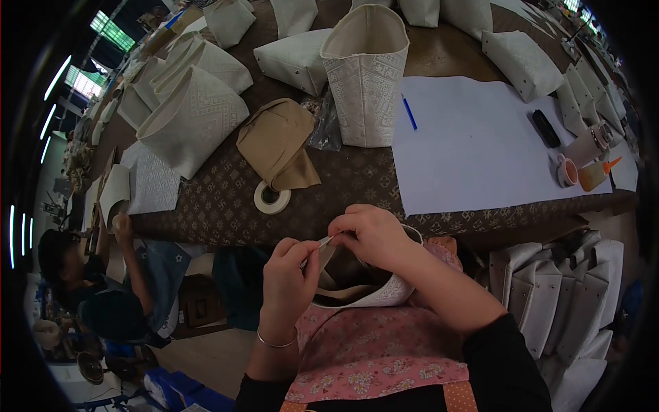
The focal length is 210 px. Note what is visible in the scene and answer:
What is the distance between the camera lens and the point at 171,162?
411 mm

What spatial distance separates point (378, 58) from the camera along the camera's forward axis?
215 millimetres

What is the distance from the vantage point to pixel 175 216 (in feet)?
1.520

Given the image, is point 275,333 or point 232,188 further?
point 232,188

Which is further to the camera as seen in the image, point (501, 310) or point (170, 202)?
point (170, 202)

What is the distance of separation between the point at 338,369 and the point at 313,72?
0.527 metres

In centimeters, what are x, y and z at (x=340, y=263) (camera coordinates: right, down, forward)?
(1.6, 10.4, 39.6)

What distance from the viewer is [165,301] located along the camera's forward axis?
63.5 centimetres

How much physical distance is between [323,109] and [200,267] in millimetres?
1348

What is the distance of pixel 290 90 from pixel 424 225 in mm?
447

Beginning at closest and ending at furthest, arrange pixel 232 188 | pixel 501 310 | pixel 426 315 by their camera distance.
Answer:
pixel 501 310
pixel 426 315
pixel 232 188

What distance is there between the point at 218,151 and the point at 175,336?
96.7 cm

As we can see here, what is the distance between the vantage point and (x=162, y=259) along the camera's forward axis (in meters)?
0.674

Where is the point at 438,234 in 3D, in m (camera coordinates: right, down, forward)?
(0.203, 0.047, 0.366)

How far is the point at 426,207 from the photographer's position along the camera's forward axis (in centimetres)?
35.0

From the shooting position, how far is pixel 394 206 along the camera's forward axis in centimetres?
36.6

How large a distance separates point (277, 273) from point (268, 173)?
0.671ft

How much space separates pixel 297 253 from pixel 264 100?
44.0 centimetres

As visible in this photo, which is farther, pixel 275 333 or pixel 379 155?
pixel 379 155

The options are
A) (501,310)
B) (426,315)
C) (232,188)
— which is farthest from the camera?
(232,188)

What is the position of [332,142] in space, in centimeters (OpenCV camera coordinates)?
(0.1, -13.2, 40.4)

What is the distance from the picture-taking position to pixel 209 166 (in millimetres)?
470

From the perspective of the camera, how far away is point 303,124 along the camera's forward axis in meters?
0.356
